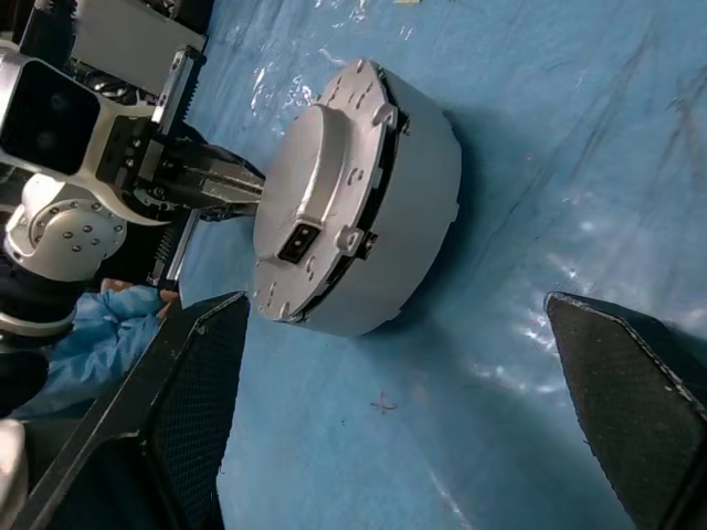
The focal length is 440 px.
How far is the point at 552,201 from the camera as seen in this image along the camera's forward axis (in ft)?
0.37

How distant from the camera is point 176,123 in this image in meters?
0.21

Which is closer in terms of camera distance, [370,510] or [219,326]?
[219,326]

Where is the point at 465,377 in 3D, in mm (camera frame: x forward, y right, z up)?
(126, 34, -31)

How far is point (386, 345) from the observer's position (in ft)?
0.50

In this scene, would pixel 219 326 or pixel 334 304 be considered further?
pixel 334 304

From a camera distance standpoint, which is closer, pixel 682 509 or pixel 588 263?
pixel 682 509

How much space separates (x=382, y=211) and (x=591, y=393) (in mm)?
62

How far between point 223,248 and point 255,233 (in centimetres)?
18.1

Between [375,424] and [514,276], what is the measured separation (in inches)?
2.78

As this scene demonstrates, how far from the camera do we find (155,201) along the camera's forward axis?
0.22 m

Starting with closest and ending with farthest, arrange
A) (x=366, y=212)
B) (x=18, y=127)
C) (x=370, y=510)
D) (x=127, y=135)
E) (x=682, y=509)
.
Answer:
(x=682, y=509) < (x=366, y=212) < (x=370, y=510) < (x=18, y=127) < (x=127, y=135)

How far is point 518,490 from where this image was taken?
0.342ft

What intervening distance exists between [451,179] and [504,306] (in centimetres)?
3.8

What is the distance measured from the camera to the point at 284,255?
13.0cm

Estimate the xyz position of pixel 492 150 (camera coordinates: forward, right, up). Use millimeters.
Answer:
(134, 44, 37)

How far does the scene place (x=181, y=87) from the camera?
212 millimetres

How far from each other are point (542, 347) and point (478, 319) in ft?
0.07

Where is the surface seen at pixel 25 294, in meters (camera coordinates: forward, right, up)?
(0.292, -0.219, -0.017)

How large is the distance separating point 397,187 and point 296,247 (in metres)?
0.04

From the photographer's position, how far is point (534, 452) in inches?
4.07

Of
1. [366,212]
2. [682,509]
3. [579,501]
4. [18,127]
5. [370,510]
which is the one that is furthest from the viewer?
[18,127]

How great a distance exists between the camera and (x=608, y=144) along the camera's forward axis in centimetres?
10.6
